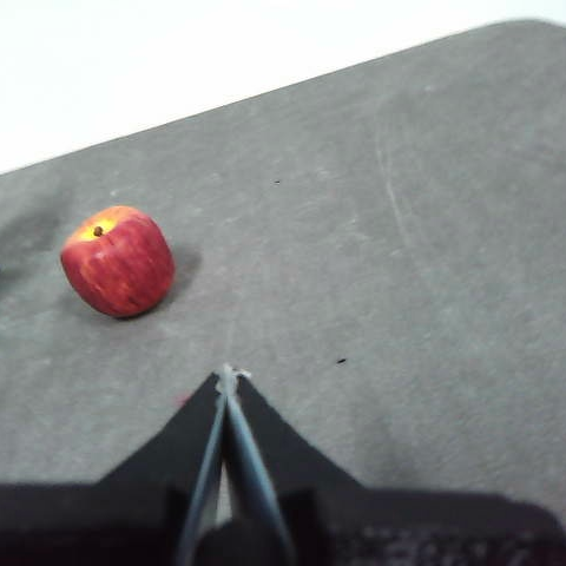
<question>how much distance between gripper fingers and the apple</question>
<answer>0.223 metres</answer>
